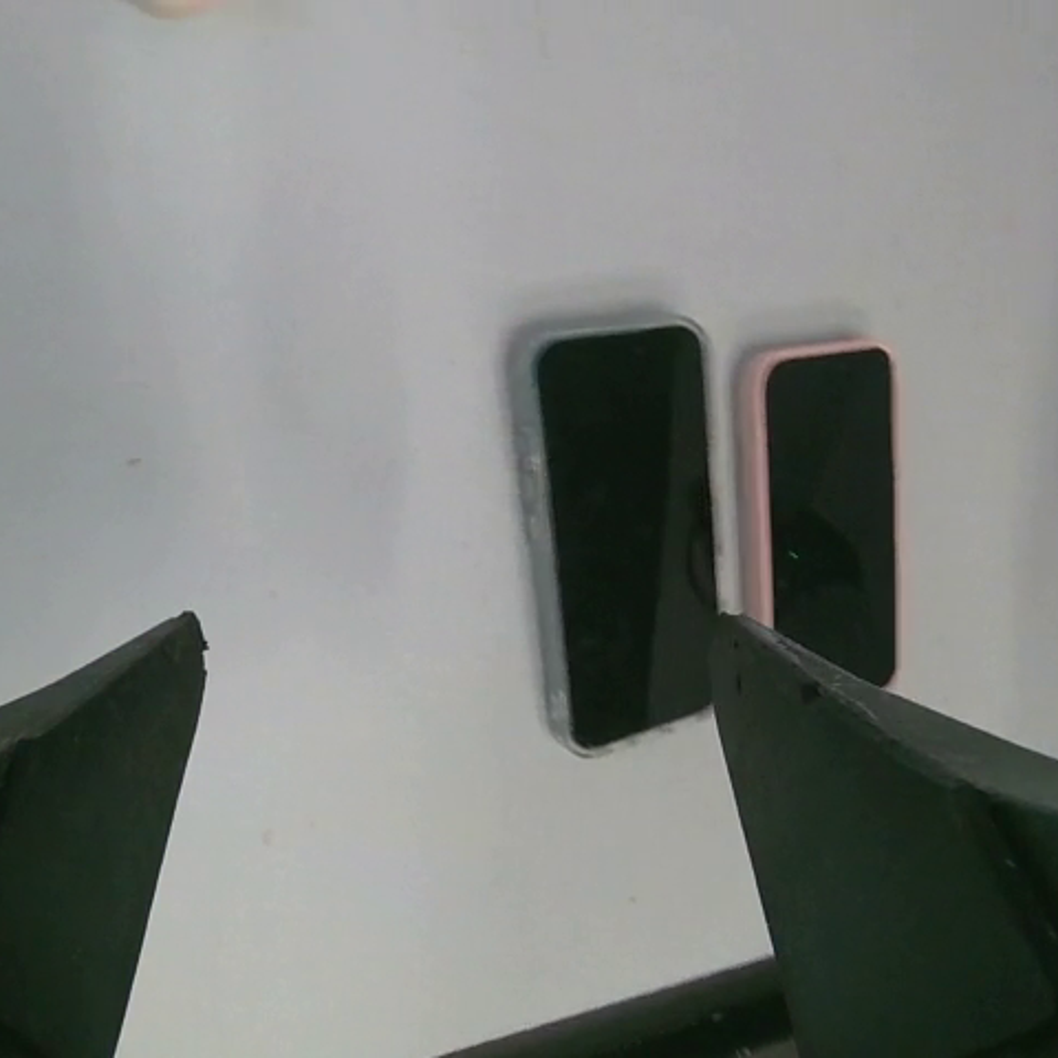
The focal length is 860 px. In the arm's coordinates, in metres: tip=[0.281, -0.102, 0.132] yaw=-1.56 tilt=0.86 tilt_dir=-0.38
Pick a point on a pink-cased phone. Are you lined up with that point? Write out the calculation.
Pink-cased phone: pixel (757, 545)
Spot straight below the gripper: (294, 553)
Gap right in the picture ≈ 0.177 m
Gap up in the picture ≈ -0.007 m
Picture right, in the arm's axes = (cos(yaw), sin(yaw)) = (cos(-1.56), sin(-1.56)) = (0.011, -1.000)
Picture up, in the arm's axes = (-sin(yaw), cos(yaw)) = (1.000, 0.011)
Move = gap right × picture right + gap up × picture up = 0.177 × (0.011, -1.000) + (-0.007) × (1.000, 0.011) = (-0.005, -0.177) m
New position = tip + move = (0.281, -0.102) + (-0.005, -0.177) = (0.276, -0.279) m
Length of the move = √((-0.005)² + (-0.177)²) = 0.177 m
Lined up (within 0.02 m)? 0.177 ≥ 0.02, so no
